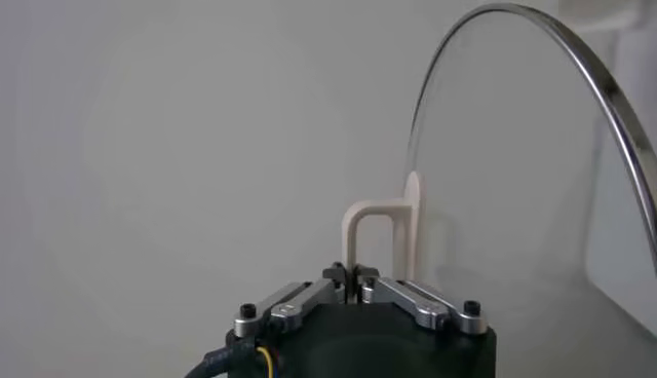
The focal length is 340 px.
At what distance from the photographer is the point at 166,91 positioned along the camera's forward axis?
0.540 metres

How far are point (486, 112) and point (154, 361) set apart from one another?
75.0 cm

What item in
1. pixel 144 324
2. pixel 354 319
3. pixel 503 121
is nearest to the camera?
pixel 354 319

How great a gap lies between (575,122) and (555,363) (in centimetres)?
40.9

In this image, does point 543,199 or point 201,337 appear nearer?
point 543,199

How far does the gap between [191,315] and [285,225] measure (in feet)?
0.873

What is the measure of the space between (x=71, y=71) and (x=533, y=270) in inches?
32.65

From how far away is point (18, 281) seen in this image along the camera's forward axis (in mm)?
674

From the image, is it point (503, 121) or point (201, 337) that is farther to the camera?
point (201, 337)

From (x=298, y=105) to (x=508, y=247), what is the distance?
0.406 metres

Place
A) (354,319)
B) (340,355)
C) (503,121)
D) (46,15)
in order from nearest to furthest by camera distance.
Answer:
(340,355) → (354,319) → (503,121) → (46,15)

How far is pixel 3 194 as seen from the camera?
2.052 ft

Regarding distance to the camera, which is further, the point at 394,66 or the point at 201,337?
the point at 201,337

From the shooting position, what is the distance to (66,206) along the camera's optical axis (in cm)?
62.2

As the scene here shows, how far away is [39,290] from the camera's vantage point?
673 millimetres

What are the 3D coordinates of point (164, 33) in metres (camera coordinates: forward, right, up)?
(0.519, -0.253, 0.249)

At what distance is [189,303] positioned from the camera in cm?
63.7

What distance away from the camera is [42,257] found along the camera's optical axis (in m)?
0.654

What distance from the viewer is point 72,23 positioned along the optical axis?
0.538m

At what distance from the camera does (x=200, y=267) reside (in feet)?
1.994

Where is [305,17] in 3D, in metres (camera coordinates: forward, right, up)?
(0.493, -0.034, 0.258)

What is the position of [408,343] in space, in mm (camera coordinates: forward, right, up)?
(137, 32, -60)

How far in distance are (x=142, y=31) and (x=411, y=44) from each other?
41.5 cm
